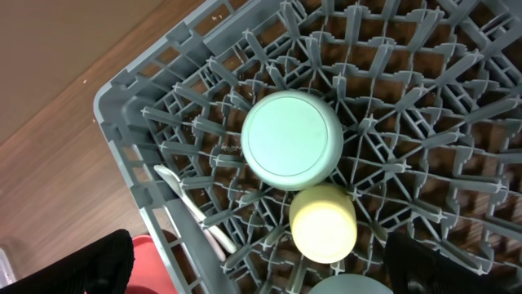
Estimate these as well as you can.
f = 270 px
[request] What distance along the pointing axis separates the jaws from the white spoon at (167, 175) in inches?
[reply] ~9.3 inches
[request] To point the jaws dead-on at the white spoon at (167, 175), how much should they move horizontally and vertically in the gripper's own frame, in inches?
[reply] Left 4.9 inches; down 4.4 inches
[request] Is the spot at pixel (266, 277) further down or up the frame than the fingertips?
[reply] Down
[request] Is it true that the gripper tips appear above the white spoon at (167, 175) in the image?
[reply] No
